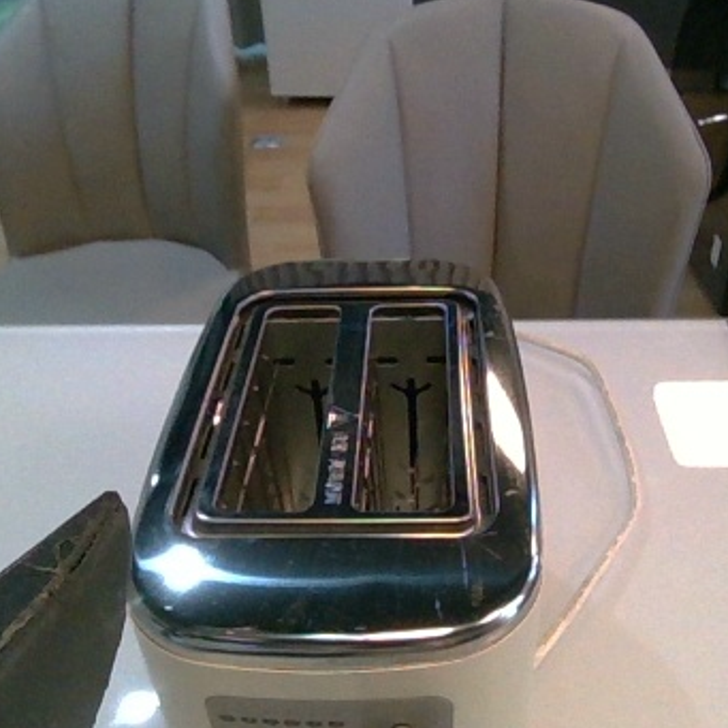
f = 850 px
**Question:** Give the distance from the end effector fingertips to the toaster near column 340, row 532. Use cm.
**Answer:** About 20.7 cm.

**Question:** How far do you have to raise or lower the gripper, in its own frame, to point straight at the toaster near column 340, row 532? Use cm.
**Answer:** Down: 13.9 cm.

